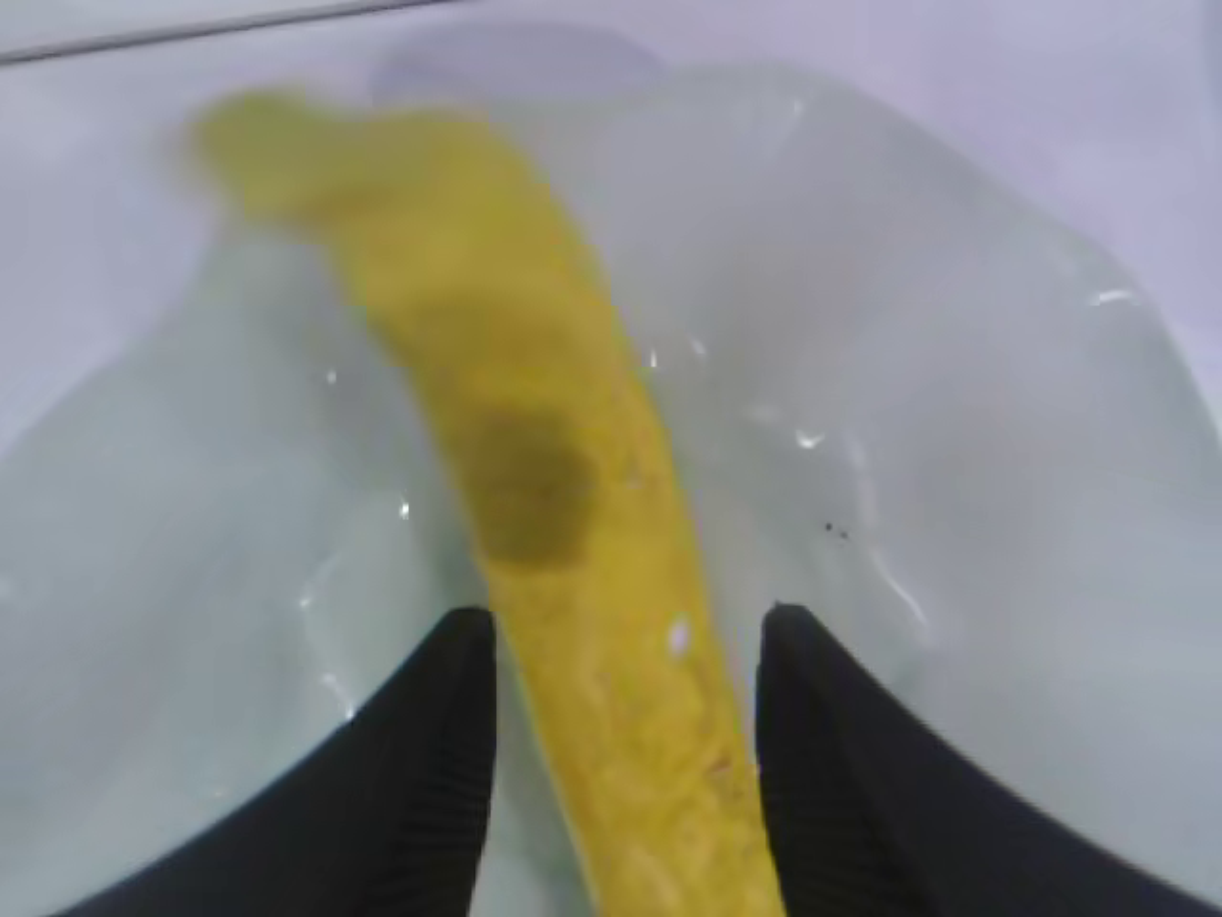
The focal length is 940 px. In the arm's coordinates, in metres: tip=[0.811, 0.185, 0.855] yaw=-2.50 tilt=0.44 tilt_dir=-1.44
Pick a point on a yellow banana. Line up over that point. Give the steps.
Yellow banana: at (573, 535)
Spot straight below the gripper: (575, 617)
Error right in the picture ~ -0.001 m
Error up in the picture ~ 0.013 m
Picture right, in the arm's axes = (cos(yaw), sin(yaw)) = (cos(-2.50), sin(-2.50)) = (-0.801, -0.598)
Picture up, in the arm's axes = (-sin(yaw), cos(yaw)) = (0.598, -0.801)
Move = error right * picture right + error up * picture up = -0.001 * (-0.801, -0.598) + 0.013 * (0.598, -0.801) = (0.009, -0.010) m
Target = tip + move = (0.811, 0.185) + (0.009, -0.010) = (0.820, 0.175) m
Length of the move = sqrt(0.009**2 + (-0.010)**2) = 0.013 m
Already lined up (within 0.02 m)? 0.013 < 0.02, so yes
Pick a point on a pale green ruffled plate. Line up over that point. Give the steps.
Pale green ruffled plate: at (917, 383)
Spot straight below the gripper: (575, 617)
Error right in the picture ~ 0.082 m
Error up in the picture ~ 0.043 m
Picture right, in the arm's axes = (cos(yaw), sin(yaw)) = (cos(-2.50), sin(-2.50)) = (-0.801, -0.598)
Picture up, in the arm's axes = (-sin(yaw), cos(yaw)) = (0.598, -0.801)
Move = error right * picture right + error up * picture up = 0.082 * (-0.801, -0.598) + 0.043 * (0.598, -0.801) = (-0.040, -0.083) m
Target = tip + move = (0.811, 0.185) + (-0.040, -0.083) = (0.771, 0.102) m
Length of the move = sqrt((-0.040)**2 + (-0.083)**2) = 0.092 m
Already lined up (within 0.02 m)? 0.092 >= 0.02, so no
